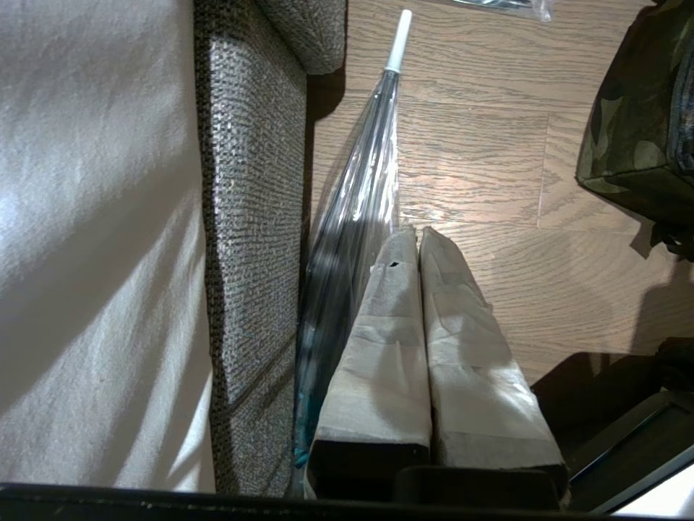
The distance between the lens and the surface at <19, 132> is 11.7 cm.
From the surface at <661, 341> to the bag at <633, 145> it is 26.2 cm.
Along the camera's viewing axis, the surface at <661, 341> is 54.1 cm out.
